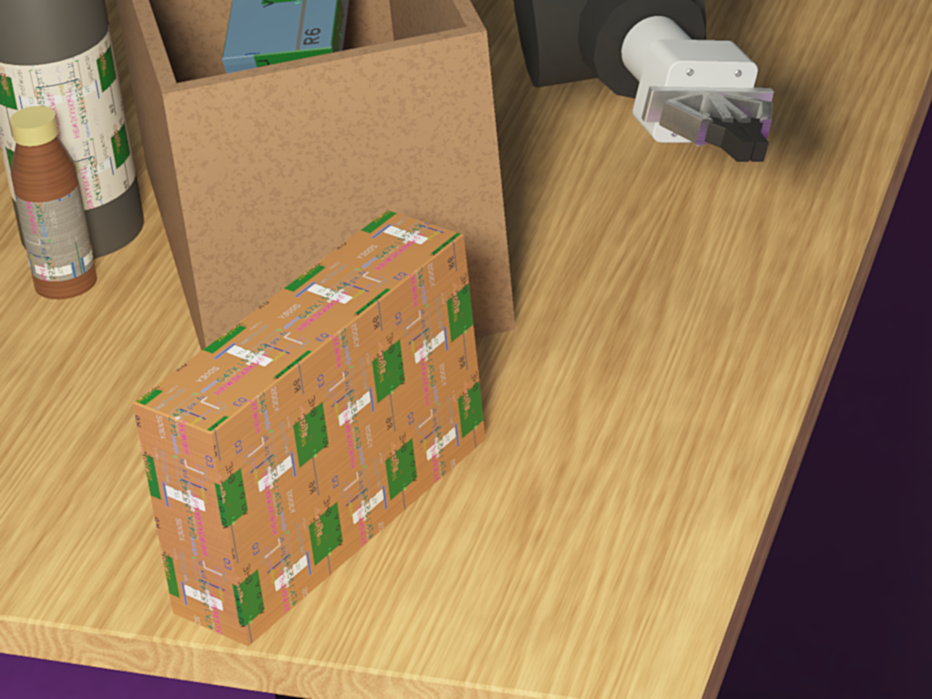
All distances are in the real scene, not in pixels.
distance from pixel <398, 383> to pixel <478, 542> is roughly 0.11m
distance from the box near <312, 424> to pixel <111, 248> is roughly 0.42m
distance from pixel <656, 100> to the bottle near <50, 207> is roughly 0.42m
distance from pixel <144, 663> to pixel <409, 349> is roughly 0.24m
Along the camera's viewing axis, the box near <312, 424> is 1.60m out.
